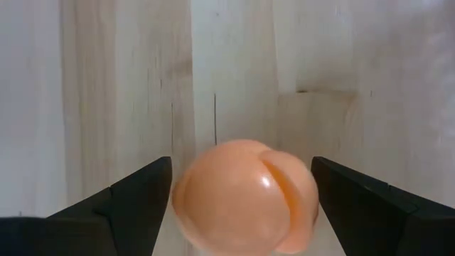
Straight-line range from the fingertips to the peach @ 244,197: 3 cm.
